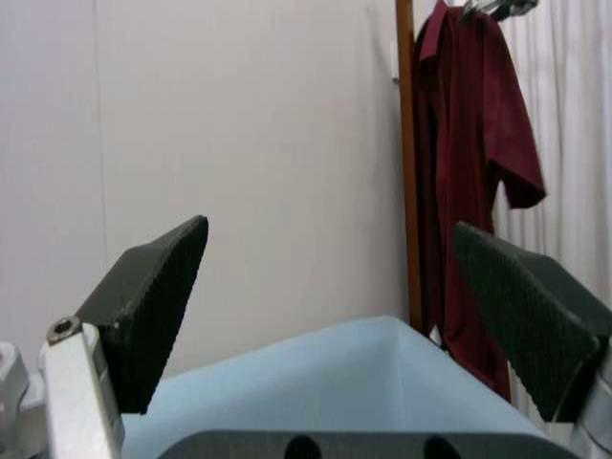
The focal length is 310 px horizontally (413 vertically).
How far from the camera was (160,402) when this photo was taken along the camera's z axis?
48.5cm

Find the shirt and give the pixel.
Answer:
[474,163]

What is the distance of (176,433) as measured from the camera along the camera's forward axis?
473 millimetres

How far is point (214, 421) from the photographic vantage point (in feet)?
1.650

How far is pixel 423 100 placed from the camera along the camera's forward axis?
35.03 inches

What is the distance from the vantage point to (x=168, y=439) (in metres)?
0.467

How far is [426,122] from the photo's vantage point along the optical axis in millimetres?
884

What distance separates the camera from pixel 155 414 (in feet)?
1.550
